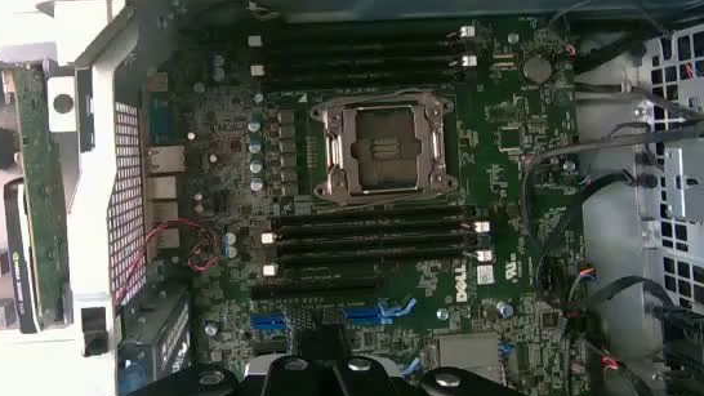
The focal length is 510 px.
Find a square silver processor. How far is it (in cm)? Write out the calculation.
Location: (384, 138)
Edges: (326, 152), (443, 144)
Size in the image = sqrt((443 - 326)^2 + (152 - 144)^2) = 117 px
Actual size: about 8.3 cm
Depth = focal length * actual size / size in the image = 510 * 8.3 / 117 = 36.2 cm
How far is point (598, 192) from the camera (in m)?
0.378
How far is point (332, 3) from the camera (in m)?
0.326
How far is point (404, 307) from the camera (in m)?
0.350
